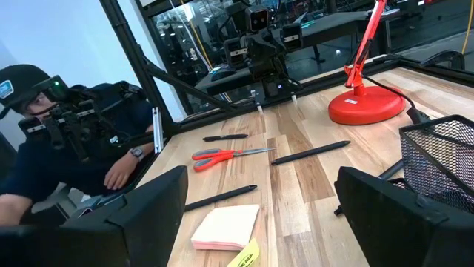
### Determine whether the scissors at (209, 156) lies to the left or right of the gripper fingers in image coordinates.
left

### The dark pen at (242, 190) needs to end up where the scissors at (209, 156) is; how far left/right, up/down and forward/back should it go by the camera's axes? (in meters) Use signs: + is left and up and forward.
0.072, 0.042, 0.145

